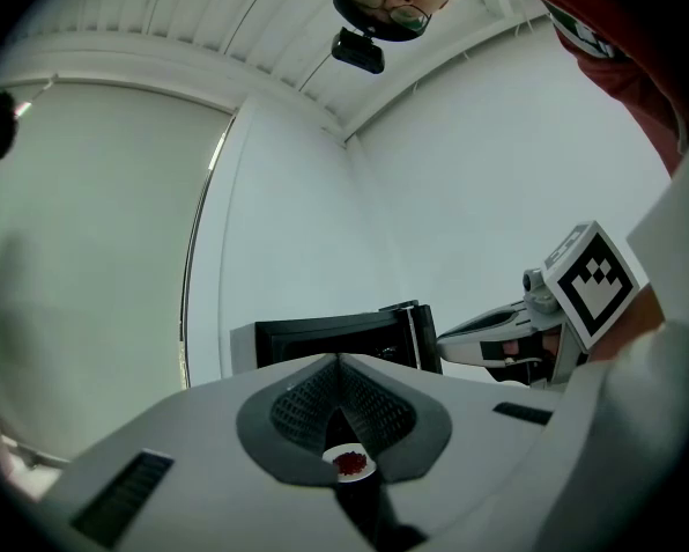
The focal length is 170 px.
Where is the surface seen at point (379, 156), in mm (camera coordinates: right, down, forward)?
(336, -1099, 1407)

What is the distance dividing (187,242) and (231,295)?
13.20 inches

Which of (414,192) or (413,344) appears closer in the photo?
(413,344)

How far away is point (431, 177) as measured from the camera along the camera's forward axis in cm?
107.8

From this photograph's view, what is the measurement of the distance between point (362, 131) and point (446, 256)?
167.4cm

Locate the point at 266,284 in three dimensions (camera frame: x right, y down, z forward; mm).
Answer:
(-312, 34, 661)

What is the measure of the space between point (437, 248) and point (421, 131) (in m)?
1.053

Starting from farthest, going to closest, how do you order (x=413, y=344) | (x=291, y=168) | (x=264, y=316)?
(x=291, y=168) → (x=264, y=316) → (x=413, y=344)

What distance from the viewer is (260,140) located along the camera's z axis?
79.0 centimetres

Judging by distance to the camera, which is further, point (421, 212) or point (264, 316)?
point (421, 212)

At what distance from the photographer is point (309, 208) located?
3.014 ft

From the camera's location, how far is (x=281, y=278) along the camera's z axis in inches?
28.04

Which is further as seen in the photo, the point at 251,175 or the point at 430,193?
the point at 430,193

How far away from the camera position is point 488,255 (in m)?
0.812

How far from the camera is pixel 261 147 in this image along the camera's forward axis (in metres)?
0.787

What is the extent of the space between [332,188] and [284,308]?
2.828ft

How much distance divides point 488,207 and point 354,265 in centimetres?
88.5

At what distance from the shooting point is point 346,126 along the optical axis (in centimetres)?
147.7

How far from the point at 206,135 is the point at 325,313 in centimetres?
123.6

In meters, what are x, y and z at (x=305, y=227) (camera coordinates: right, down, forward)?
(-0.201, -0.253, 0.872)

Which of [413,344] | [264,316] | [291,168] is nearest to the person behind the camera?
[413,344]

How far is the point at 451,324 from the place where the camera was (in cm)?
90.9

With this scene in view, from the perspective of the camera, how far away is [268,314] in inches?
25.13
